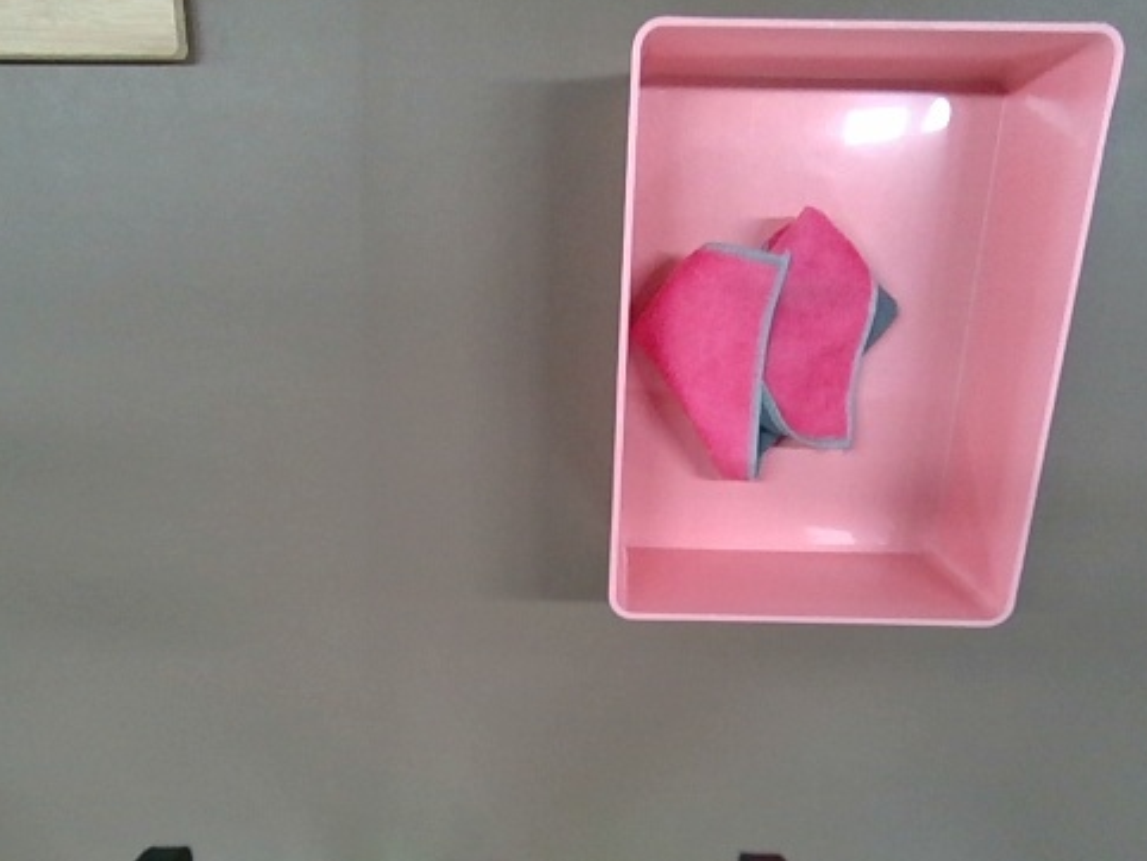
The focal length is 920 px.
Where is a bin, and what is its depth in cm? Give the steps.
Location: (1055, 319)
Opposite edges: (858, 624), (872, 23)
Size in the image = sqrt((872 - 858)**2 + (624 - 23)**2) = 601 px
Actual size ~ 32.5 cm
Depth = focal length * actual size / size in the image = 920 * 32.5 / 601 = 49.8 cm
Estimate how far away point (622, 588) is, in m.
0.557
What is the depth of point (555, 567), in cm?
64.8
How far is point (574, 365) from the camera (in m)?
0.604
